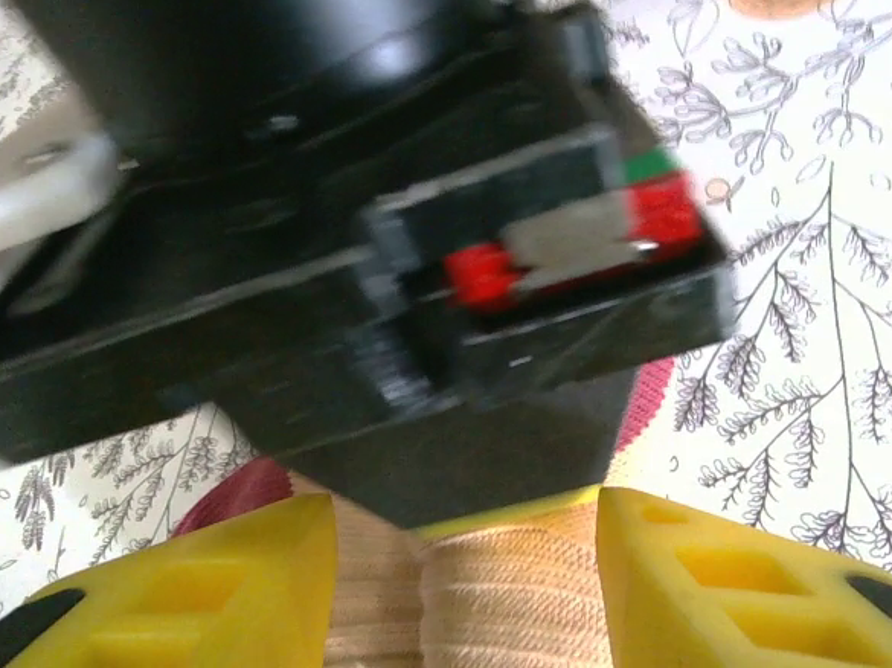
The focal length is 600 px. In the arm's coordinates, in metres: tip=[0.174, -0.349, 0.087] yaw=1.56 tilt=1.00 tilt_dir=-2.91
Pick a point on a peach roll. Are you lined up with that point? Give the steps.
Peach roll: at (522, 600)
Going straight down, the gripper lands at: (461, 520)
Gap right in the image ≈ -0.001 m
Gap up in the image ≈ -0.010 m
Image right, in the arm's axes = (cos(yaw), sin(yaw)) = (cos(1.56), sin(1.56)) = (0.011, 1.000)
Image up, in the arm's axes = (-sin(yaw), cos(yaw)) = (-1.000, 0.011)
Move = gap right * image right + gap up * image up = -0.001 * (0.011, 1.000) + (-0.010) * (-1.000, 0.011) = (0.010, -0.001) m
New position = tip + move = (0.174, -0.349) + (0.010, -0.001) = (0.184, -0.350) m
Distance to move = sqrt(0.010^2 + (-0.001)^2) = 0.010 m
Lined up (within 0.02 m)? 0.010 < 0.02, so yes
